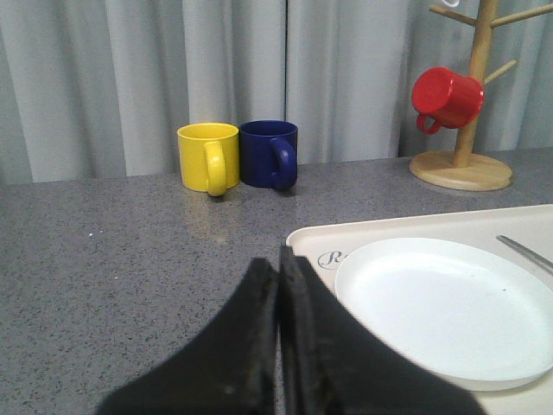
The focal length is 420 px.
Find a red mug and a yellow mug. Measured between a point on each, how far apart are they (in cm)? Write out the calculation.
Red mug: pixel (448, 97), depth ≈ 55.2 cm
Yellow mug: pixel (208, 144), depth ≈ 57.9 cm
Difference in the image plane ≈ 32.0 cm
Depth difference = 57.9 − 55.2 = 2.7 cm
Total distance = √(difference in the image plane² + depth difference²) = √(32.0² + 2.7²) = 32.1 cm
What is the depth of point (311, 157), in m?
0.724
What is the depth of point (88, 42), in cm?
62.9
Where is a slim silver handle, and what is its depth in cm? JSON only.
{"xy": [527, 252], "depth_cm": 45.5}
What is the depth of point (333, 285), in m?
0.407
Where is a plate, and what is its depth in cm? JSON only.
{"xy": [465, 313], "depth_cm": 37.0}
